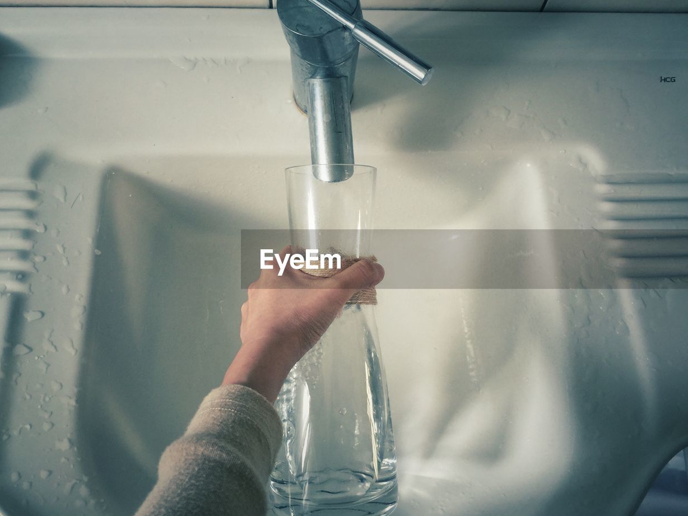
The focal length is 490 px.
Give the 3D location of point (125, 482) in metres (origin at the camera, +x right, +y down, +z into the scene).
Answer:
(-0.19, 0.19, 0.42)

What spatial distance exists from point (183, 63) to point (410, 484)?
0.50 meters

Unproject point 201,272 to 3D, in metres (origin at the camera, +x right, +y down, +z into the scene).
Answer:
(-0.17, 0.02, 0.57)

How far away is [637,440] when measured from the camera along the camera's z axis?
423mm

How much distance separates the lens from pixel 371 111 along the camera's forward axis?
551mm

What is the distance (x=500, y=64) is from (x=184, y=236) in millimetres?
418

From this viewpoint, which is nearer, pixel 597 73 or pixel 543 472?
pixel 543 472

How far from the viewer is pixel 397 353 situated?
56 cm

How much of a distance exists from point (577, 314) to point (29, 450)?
0.50m

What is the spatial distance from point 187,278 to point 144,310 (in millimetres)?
60

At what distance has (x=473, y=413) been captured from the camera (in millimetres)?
500

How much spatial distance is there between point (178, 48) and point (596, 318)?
0.53m

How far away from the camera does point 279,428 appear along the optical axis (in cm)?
37

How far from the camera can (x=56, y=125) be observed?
53 cm

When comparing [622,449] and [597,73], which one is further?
[597,73]

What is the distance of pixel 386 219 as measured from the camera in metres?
0.60

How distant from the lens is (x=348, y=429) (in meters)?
0.46

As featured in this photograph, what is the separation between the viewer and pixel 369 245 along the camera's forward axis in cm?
49

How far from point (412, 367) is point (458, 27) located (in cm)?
40

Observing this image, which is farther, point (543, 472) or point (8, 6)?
point (8, 6)

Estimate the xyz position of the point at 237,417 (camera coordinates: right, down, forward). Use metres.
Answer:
(-0.07, 0.11, 0.34)
